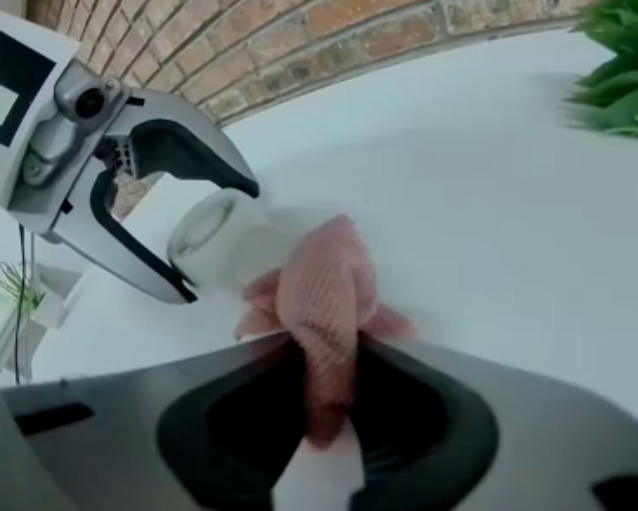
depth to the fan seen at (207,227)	162 mm.
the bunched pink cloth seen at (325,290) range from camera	101 mm.
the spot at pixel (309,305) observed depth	101 mm.
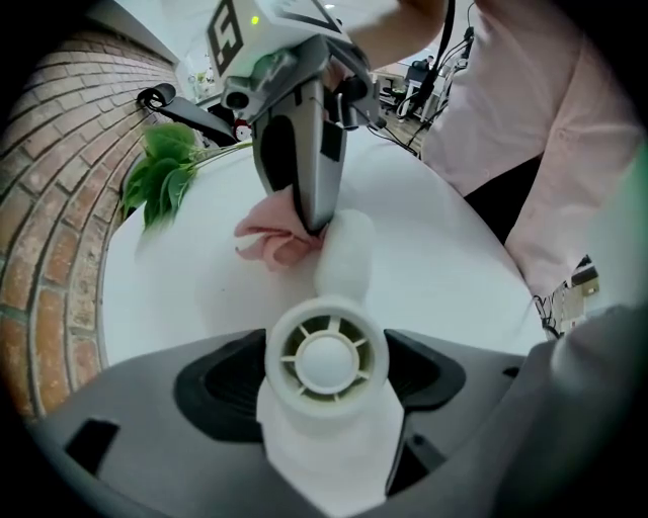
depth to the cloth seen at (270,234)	108 mm.
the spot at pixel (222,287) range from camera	125 mm.
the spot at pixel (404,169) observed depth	193 mm.
